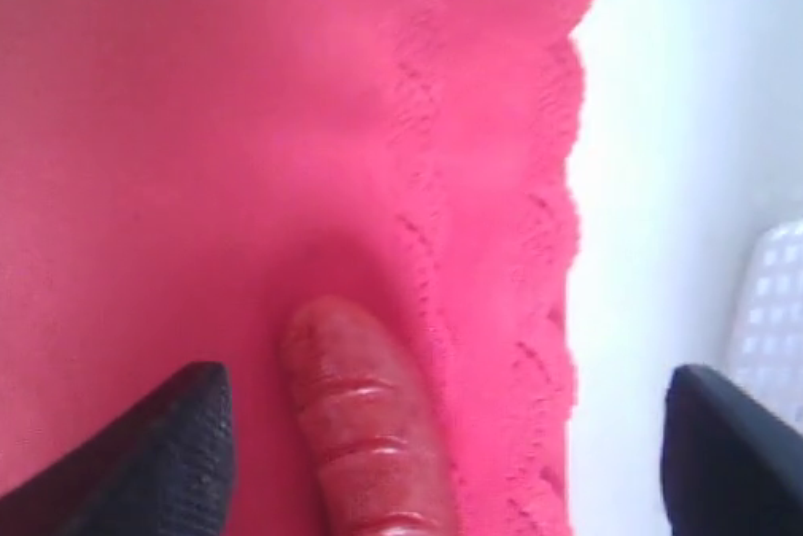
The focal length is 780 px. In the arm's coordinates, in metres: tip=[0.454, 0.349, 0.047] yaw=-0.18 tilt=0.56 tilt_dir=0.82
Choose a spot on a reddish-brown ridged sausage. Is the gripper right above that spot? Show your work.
Reddish-brown ridged sausage: at (360, 465)
Spot straight below the gripper: (373, 382)
Gap right in the image ≈ -0.002 m
Gap up in the image ≈ -0.017 m
Image right, in the arm's axes = (cos(yaw), sin(yaw)) = (cos(-0.18), sin(-0.18)) = (0.984, -0.179)
Image up, in the arm's axes = (-sin(yaw), cos(yaw)) = (0.179, 0.984)
Move = gap right × image right + gap up × image up = -0.002 × (0.984, -0.179) + (-0.017) × (0.179, 0.984) = (-0.005, -0.016) m
New position = tip + move = (0.454, 0.349) + (-0.005, -0.016) = (0.449, 0.333) m
Length of the move = √((-0.005)² + (-0.016)²) = 0.017 m
Lined up (within 0.02 m)? 0.017 < 0.02, so yes
